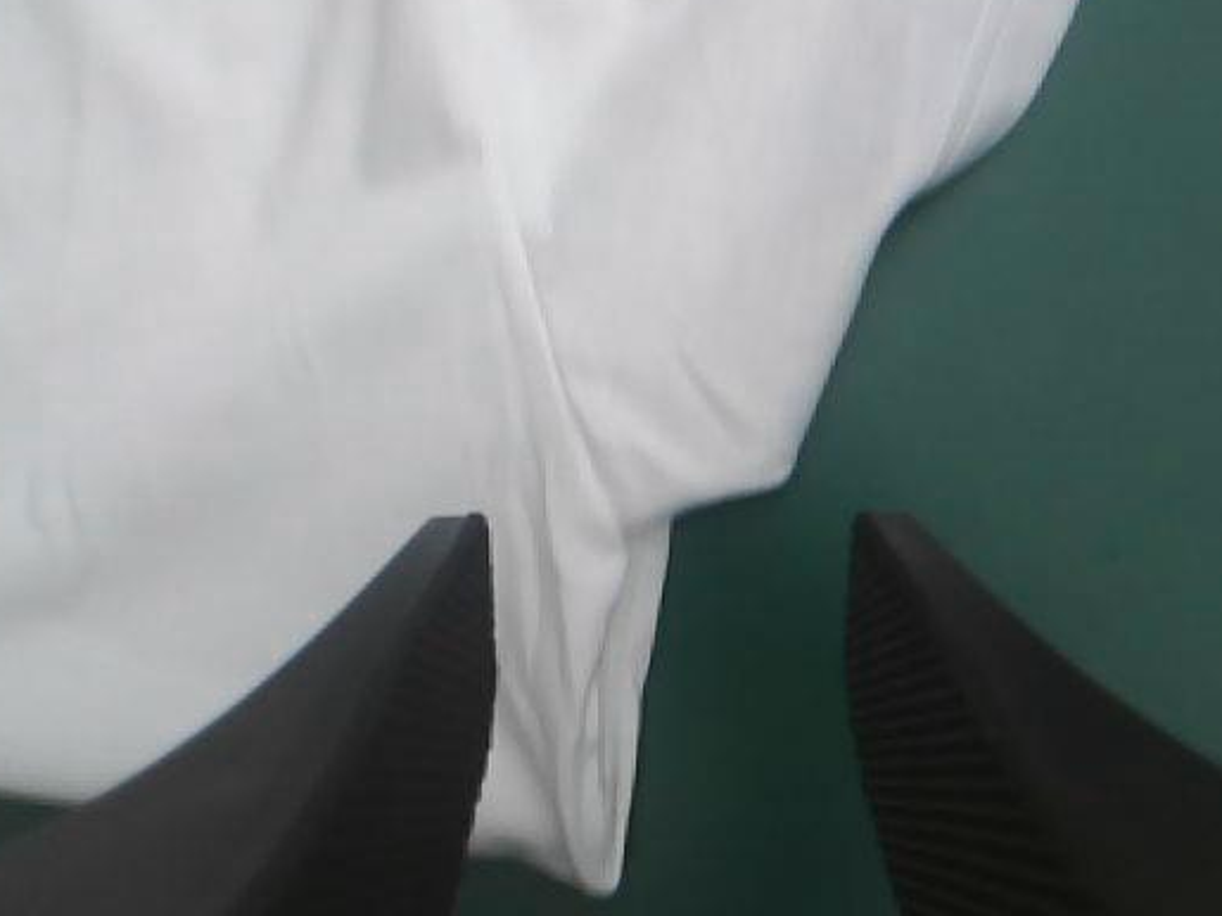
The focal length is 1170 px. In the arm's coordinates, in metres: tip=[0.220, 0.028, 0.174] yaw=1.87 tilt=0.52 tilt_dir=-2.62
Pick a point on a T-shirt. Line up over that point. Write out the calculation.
T-shirt: at (395, 150)
Going straight down, the gripper lands at: (715, 536)
Offset right in the picture ~ -0.067 m
Offset up in the picture ~ 0.075 m
Picture right, in the arm's axes = (cos(yaw), sin(yaw)) = (cos(1.87), sin(1.87)) = (-0.295, 0.956)
Picture up, in the arm's axes = (-sin(yaw), cos(yaw)) = (-0.956, -0.295)
Move = offset right * picture right + offset up * picture up = -0.067 * (-0.295, 0.956) + 0.075 * (-0.956, -0.295) = (-0.052, -0.086) m
Target = tip + move = (0.220, 0.028) + (-0.052, -0.086) = (0.168, -0.058) m
Distance to move = sqrt((-0.052)**2 + (-0.086)**2) = 0.100 m
Lined up before the move (within 0.02 m)? 0.100 >= 0.02, so no
